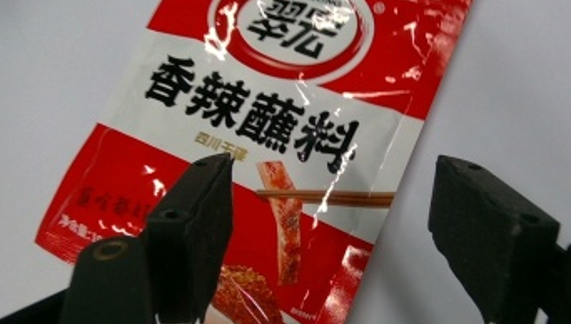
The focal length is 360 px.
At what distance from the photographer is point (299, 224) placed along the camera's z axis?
0.149 meters

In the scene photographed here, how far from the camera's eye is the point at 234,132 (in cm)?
16.7

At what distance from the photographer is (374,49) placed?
170 millimetres

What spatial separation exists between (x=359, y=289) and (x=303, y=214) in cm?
4.0

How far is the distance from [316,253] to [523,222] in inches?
3.55

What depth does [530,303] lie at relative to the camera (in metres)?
0.070

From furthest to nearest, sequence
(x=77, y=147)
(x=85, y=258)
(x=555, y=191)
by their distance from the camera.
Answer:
(x=77, y=147)
(x=555, y=191)
(x=85, y=258)

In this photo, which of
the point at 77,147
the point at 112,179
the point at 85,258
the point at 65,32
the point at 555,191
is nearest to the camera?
the point at 85,258

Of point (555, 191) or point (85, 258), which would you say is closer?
point (85, 258)

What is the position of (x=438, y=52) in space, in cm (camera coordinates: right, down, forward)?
(7.1, -5.1, 16.4)

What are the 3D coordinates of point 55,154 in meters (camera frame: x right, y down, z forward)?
(-0.125, -0.004, 0.202)

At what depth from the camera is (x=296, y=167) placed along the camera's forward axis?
0.157 metres

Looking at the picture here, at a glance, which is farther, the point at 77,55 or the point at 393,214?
the point at 77,55

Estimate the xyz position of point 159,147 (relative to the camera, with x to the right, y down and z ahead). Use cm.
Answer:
(-5.9, -0.7, 17.1)

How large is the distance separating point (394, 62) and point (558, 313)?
0.126m

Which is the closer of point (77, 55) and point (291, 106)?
point (291, 106)

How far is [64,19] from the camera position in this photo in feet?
0.729

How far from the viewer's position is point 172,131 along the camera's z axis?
0.172 meters

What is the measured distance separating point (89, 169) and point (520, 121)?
0.202m

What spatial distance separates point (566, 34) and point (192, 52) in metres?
0.178

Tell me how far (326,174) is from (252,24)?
89 mm

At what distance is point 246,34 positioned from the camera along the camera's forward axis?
18.4 centimetres

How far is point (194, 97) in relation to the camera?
0.582 ft
